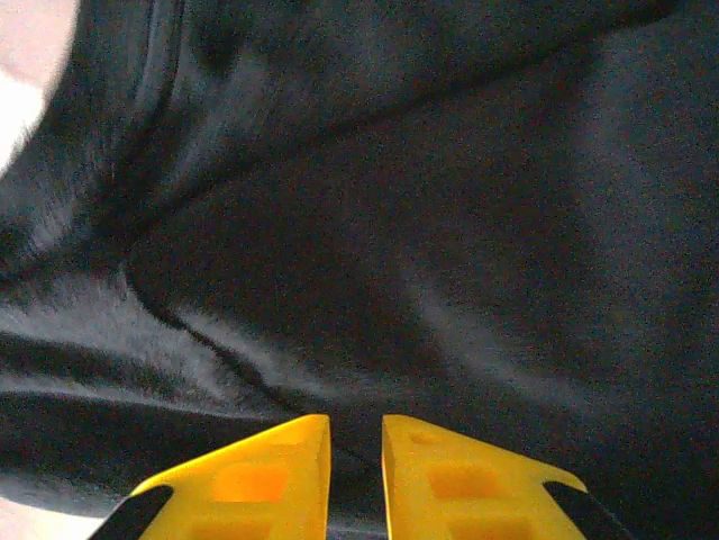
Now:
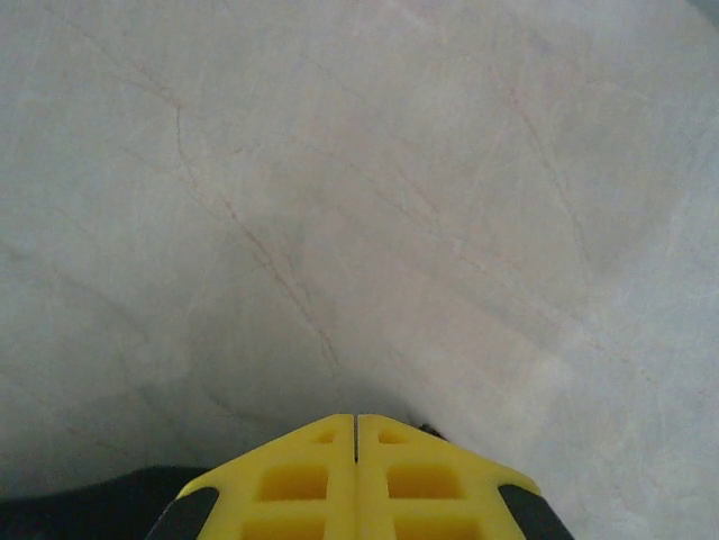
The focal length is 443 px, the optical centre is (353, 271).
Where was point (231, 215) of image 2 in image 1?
out of view
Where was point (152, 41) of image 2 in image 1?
out of view
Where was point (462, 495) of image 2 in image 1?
on the gripper
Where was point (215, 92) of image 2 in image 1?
out of view
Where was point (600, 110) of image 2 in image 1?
out of view
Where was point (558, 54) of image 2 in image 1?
out of view
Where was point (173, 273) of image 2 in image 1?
out of view
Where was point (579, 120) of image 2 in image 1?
out of view
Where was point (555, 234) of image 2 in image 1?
out of view
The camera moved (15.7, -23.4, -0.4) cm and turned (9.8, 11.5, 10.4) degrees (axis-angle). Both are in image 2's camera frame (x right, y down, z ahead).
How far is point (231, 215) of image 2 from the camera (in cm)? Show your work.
Match in image 1: out of view, so can't triangulate
Estimated depth ≈ 15.1 cm
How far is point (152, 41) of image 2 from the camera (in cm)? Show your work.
Match in image 1: out of view, so can't triangulate
Estimated depth ≈ 14.3 cm
